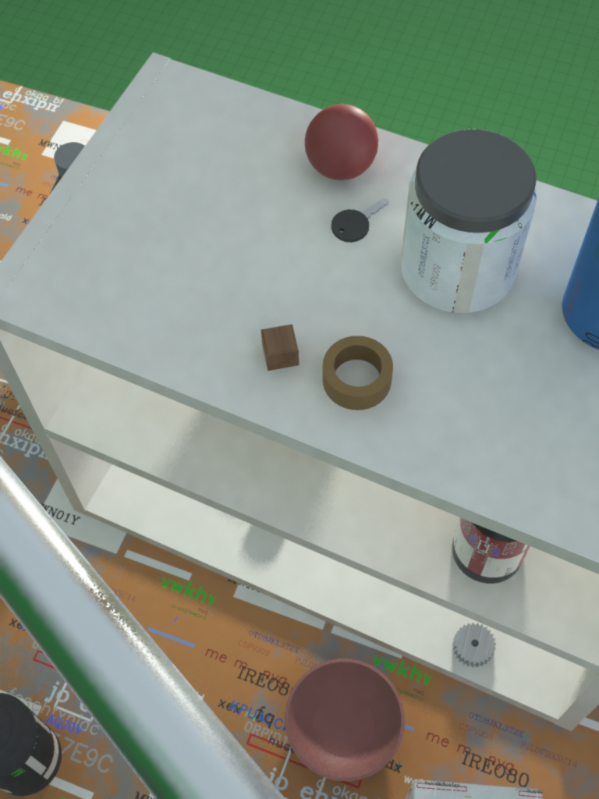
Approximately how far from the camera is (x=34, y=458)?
1112 mm

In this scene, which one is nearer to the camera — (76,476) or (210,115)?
(210,115)

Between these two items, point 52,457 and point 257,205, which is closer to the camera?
point 257,205

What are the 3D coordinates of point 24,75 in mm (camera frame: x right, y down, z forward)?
(-622, -733, 2400)

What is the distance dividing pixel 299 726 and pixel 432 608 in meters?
0.167

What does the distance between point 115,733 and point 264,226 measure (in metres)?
0.382

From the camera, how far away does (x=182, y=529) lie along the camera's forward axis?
3.457 ft

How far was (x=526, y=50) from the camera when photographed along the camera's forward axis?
2413 millimetres

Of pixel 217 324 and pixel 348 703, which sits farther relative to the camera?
pixel 348 703

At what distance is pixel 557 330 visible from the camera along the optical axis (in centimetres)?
73.9

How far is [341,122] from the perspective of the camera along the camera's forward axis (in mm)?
762

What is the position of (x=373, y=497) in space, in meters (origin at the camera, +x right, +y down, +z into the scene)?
(0.061, 0.081, 0.874)

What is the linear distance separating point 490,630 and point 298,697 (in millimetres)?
192

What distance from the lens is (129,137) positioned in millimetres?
831

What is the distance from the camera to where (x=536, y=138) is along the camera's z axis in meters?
2.287

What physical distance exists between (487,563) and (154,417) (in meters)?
0.309

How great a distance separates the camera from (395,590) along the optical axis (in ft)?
3.347
